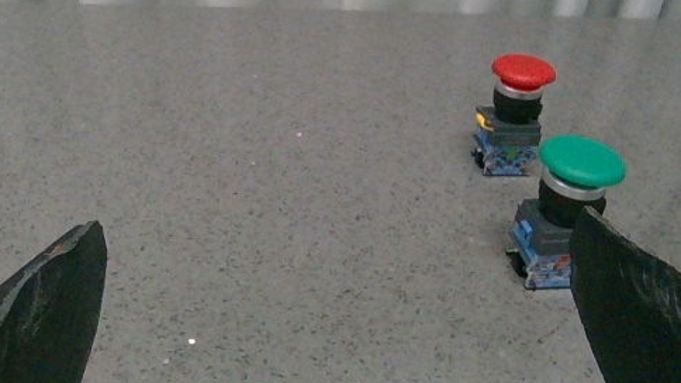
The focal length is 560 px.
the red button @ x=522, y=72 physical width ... 4 centimetres
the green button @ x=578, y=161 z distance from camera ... 26 centimetres
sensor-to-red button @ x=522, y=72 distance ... 35 centimetres
